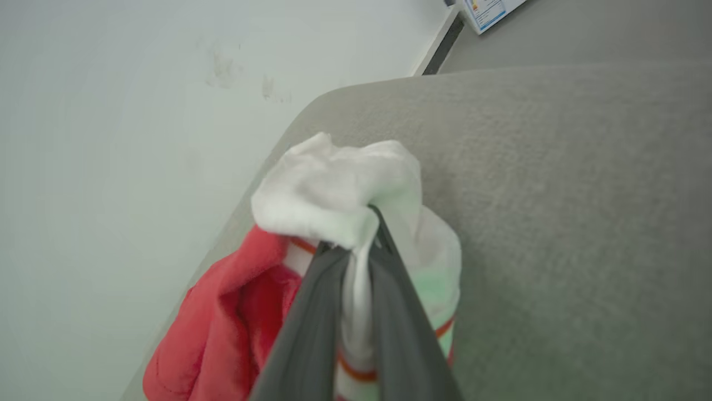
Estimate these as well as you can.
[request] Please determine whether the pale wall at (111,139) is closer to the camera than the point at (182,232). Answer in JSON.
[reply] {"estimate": true}
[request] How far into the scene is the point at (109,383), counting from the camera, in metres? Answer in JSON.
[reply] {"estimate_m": 0.562}
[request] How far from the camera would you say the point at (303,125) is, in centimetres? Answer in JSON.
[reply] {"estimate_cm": 40.8}
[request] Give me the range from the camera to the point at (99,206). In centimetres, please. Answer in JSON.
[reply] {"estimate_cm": 48.8}
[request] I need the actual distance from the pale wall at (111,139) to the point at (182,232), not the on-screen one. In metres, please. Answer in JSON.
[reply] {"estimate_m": 0.216}
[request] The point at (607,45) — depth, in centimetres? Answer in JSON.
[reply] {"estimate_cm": 46.2}
